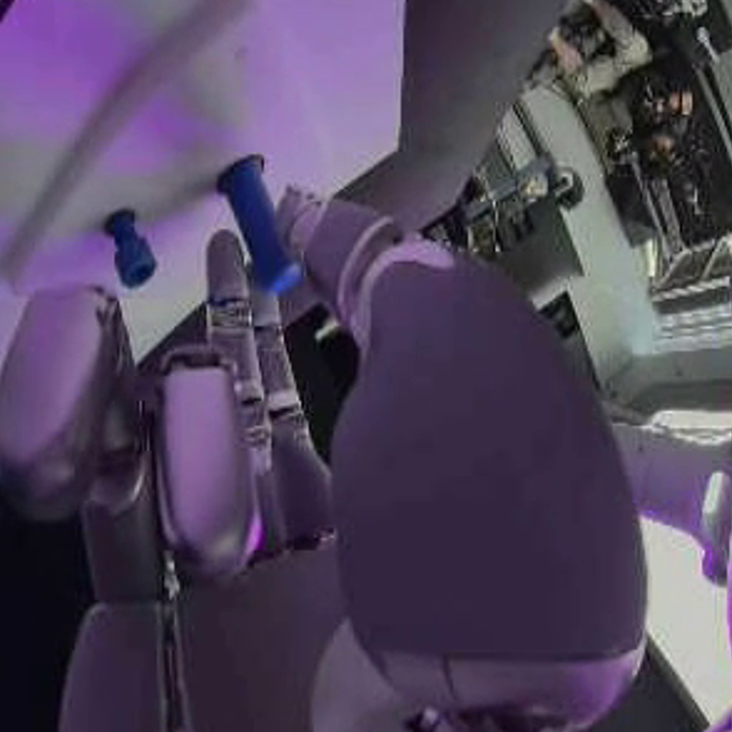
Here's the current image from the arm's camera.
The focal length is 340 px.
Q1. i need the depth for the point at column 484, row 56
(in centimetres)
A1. It's about 16 centimetres away.

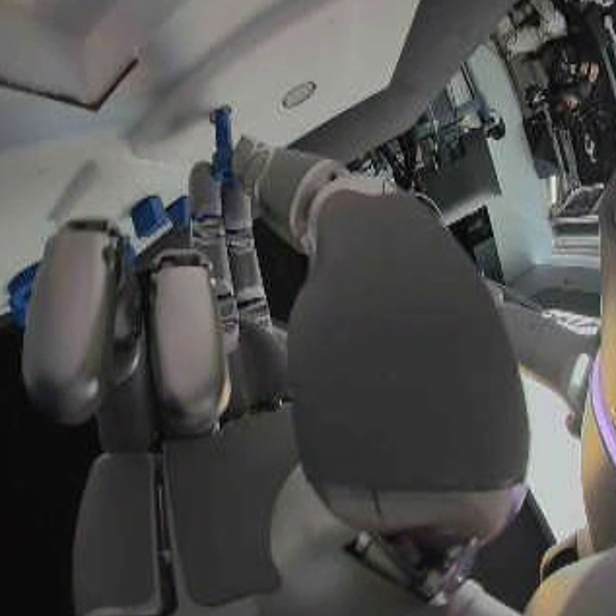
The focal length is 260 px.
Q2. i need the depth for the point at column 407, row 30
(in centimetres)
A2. It's about 12 centimetres away.

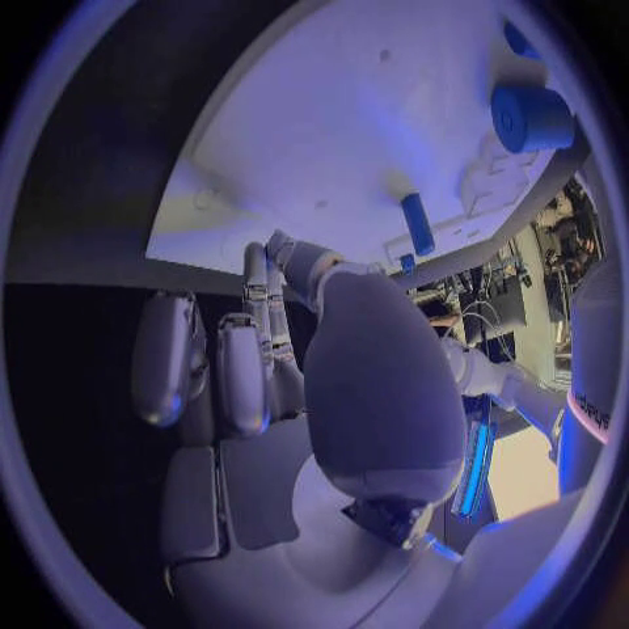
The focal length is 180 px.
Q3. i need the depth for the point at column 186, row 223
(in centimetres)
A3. It's about 11 centimetres away.

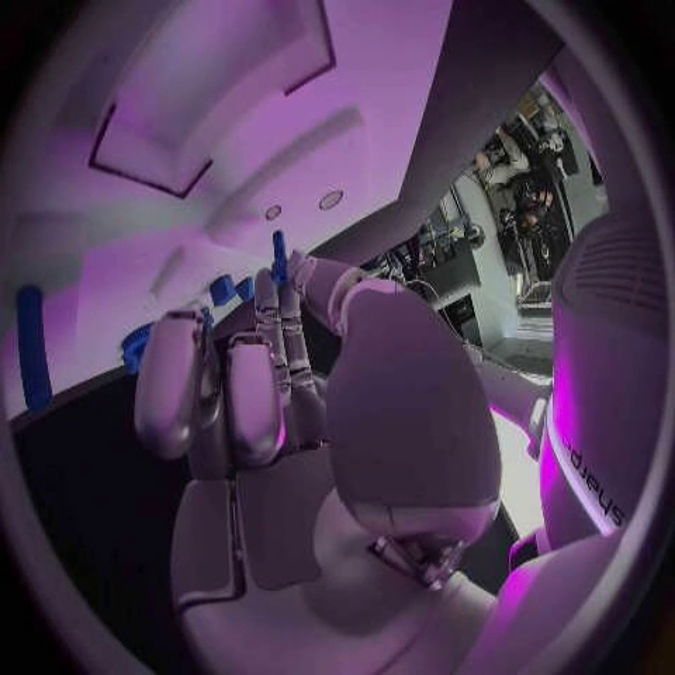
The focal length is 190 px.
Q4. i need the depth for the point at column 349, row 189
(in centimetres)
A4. It's about 14 centimetres away.

